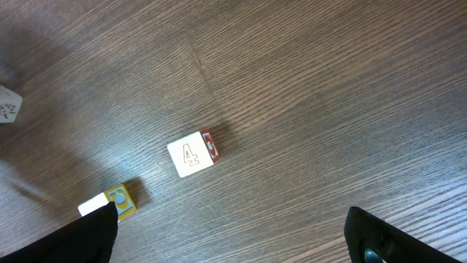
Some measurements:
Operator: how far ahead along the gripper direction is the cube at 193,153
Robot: approximately 9.2 centimeters
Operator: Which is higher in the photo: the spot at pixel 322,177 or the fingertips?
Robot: the spot at pixel 322,177
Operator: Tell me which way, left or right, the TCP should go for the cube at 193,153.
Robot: left
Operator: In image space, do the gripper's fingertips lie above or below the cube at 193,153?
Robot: below
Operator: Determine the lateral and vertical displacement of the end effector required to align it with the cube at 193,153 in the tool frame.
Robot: left by 3.0 centimeters and down by 2.3 centimeters
